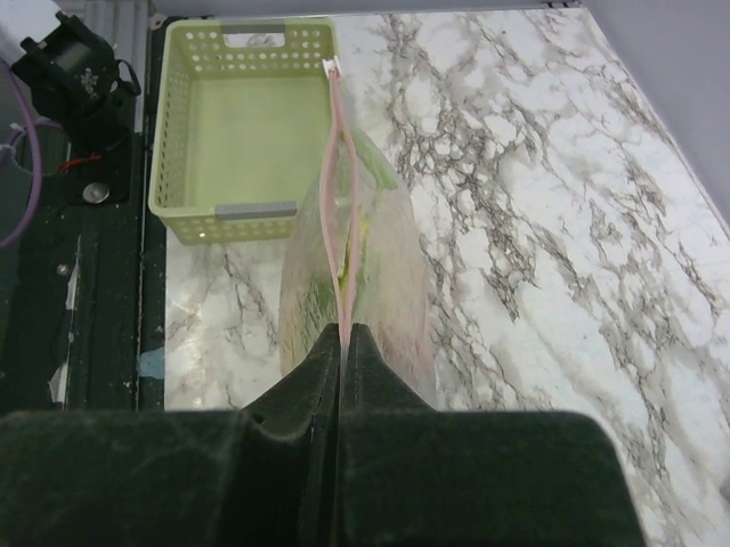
Input: Depth to pixel (x=38, y=227), please. Measure in m.
Output: Roughly 0.507 m.
Input: Could you check which is nearer to the camera, pixel (x=461, y=74) or pixel (x=660, y=215)?
Output: That would be pixel (x=660, y=215).
Input: distance camera pixel (x=175, y=320)
Measure in m.
Output: The camera is 0.474 m from pixel (x=175, y=320).
Input: Please compute the straight-line distance between pixel (x=461, y=74) and pixel (x=38, y=227). Measure in m.
Output: 0.603 m or so.
Input: How far does the camera sit from pixel (x=59, y=286) (m)?
Output: I'd say 0.478 m.
Input: How far is pixel (x=441, y=503) from where the picture was taken (m)?
Output: Maybe 0.030 m.
Input: What's the camera's distance to pixel (x=560, y=244) (m)?
Output: 0.556 m, roughly.
Input: need distance pixel (x=175, y=320) to pixel (x=441, y=503)
Measure in m.
Output: Around 0.493 m, point to point.
